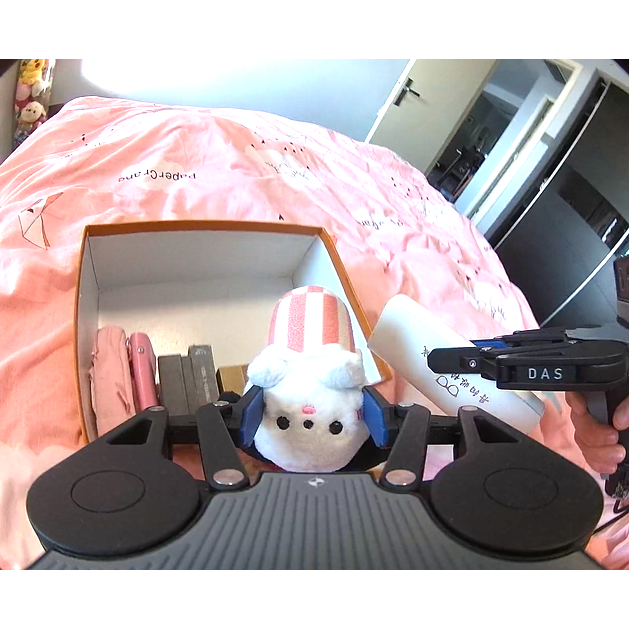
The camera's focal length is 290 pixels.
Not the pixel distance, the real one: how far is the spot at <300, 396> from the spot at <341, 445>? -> Around 3.1 cm.
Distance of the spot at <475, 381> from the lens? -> Roughly 20.7 cm.
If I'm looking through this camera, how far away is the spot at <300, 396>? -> Roughly 13.3 cm from the viewpoint.
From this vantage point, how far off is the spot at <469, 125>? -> About 343.5 cm.
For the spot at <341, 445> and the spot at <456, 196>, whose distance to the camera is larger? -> I think the spot at <456, 196>.
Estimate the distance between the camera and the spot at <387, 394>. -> Roughly 36.2 cm from the viewpoint.
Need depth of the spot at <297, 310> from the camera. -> It's roughly 15.6 cm from the lens.
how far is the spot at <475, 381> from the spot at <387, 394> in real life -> Roughly 16.6 cm in a straight line.
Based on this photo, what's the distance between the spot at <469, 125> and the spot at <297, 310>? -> They're about 518.4 cm apart.
